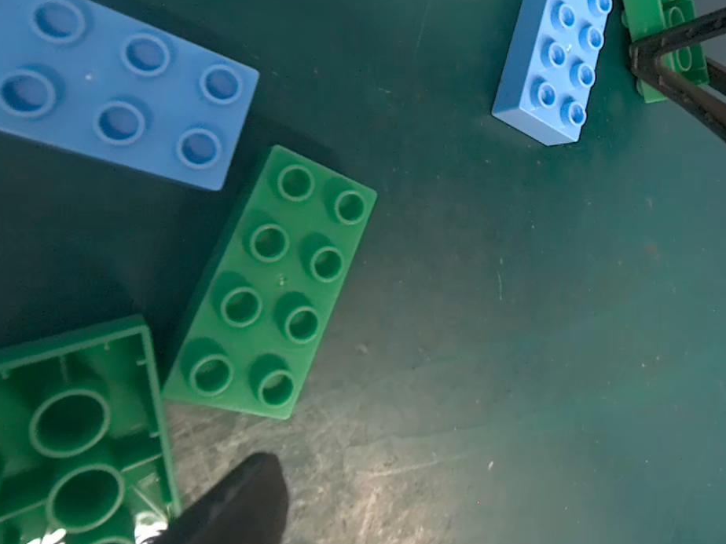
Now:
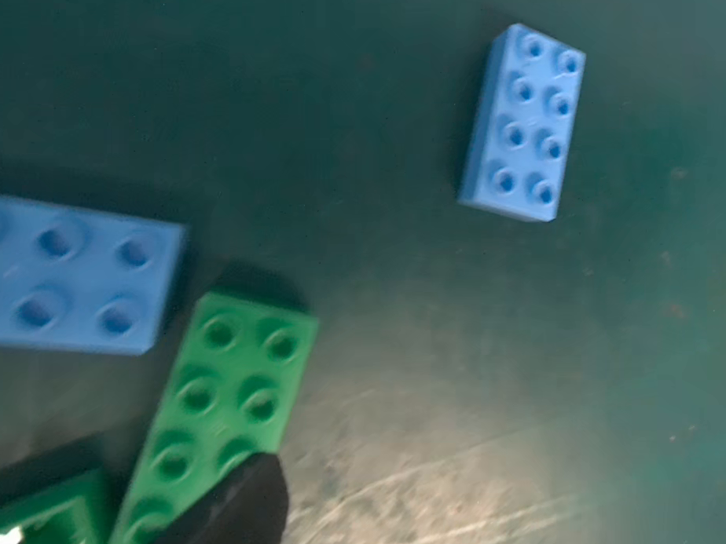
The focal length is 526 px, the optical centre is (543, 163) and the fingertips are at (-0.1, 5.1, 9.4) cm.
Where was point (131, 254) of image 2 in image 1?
[215, 86]
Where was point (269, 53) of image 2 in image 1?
out of view
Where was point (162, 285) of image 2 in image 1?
[240, 125]
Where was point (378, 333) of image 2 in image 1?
[413, 225]
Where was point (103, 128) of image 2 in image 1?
out of view
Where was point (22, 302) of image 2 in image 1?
[102, 110]
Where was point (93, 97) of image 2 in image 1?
out of view
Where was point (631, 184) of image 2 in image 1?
[627, 131]
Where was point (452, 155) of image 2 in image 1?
[489, 68]
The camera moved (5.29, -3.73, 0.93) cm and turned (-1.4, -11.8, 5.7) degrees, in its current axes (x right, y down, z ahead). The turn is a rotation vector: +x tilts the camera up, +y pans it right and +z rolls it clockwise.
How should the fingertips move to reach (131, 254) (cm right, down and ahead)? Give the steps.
Match in image 1: (215, 86)
Lens distortion: small
Corrected for the turn = (215, 86) rotated by (1.4, 11.8, -5.7) degrees = (343, 106)
Disparity in x = 343 − 131 = 212 px
Pixels from centre = 343 − 543 = -200 px
Depth = (focal length × move right − pixels from centre × move ahead) / disparity = (526 × 5.29 − (-200) × 0.93) / 212 = (2782.54 − (-186)) / 212 = 2968.54 / 212 = 14.0 cm
Right of the camera ≈ -11.0 cm
Down from the camera ≈ 2.2 cm
From the fingertips = (right, down, depth) − fingertips = (-11.0, 2.2, 14.0) − (-0.1, 5.1, 9.4) = (-10.9, -2.9, 4.6) cm
Between the fingers? no
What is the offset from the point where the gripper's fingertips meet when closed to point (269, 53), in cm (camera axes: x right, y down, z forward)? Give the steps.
Match in image 1: out of view, so can't triangulate
Estimated depth ≈ 17.5 cm
Right of the camera ≈ -9.1 cm
Down from the camera ≈ -3.5 cm
From the fingertips = (right, down, depth) − fingertips = (-9.1, -3.5, 17.5) − (-0.1, 5.1, 9.4) = (-9.0, -8.6, 8.1) cm
Between the fingers? no
